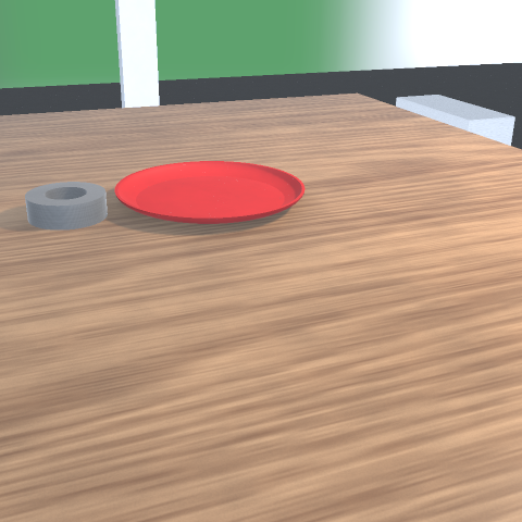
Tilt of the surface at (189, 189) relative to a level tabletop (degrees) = 0 degrees
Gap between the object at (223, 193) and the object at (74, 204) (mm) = 8 millimetres
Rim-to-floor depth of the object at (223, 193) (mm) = 10 millimetres
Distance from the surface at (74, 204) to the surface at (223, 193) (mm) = 134 millimetres
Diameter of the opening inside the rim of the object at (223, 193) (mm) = 151 millimetres
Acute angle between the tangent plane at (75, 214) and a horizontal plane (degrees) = 90 degrees
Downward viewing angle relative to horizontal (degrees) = 23 degrees
